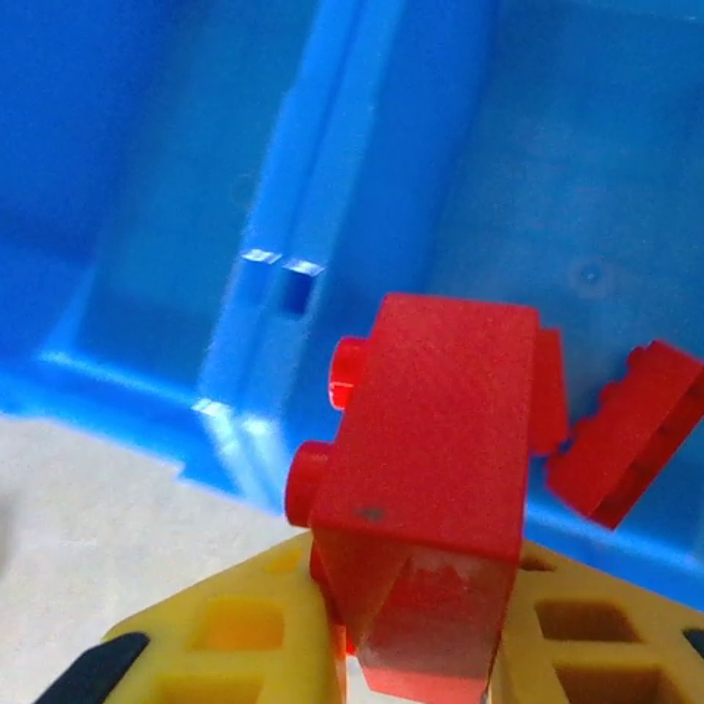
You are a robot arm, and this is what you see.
Q1. Looking at this picture, how long is the red lego at x=647, y=414?
A) 3.5 centimeters
B) 6.3 centimeters
A1. B) 6.3 centimeters

Q2. What's the camera depth reading for the red lego at x=647, y=414?
A) 19.0 centimeters
B) 37.3 centimeters
A2. A) 19.0 centimeters

